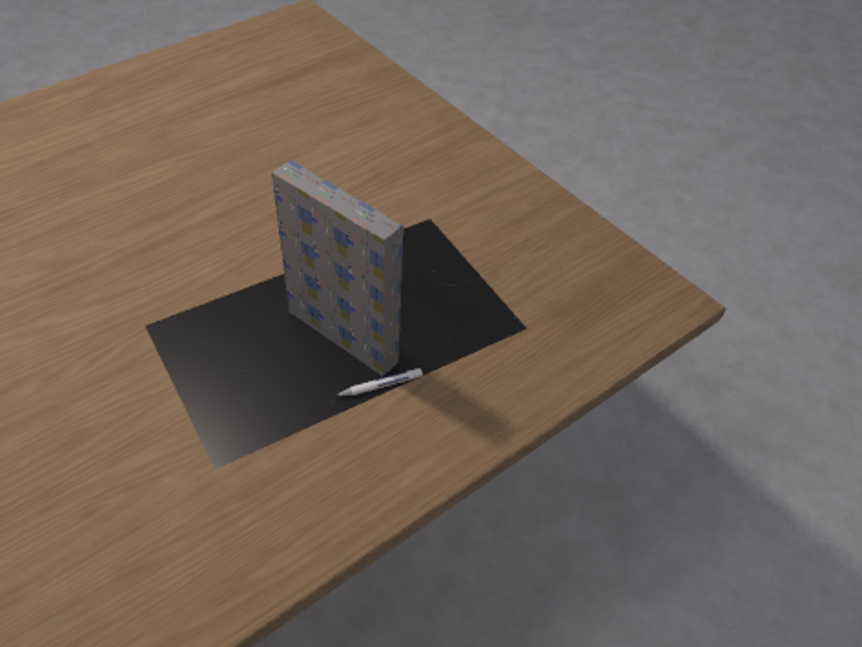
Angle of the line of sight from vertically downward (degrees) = 41°
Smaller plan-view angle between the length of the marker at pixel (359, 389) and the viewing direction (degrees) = 65°
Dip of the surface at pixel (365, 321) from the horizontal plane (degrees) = 90°
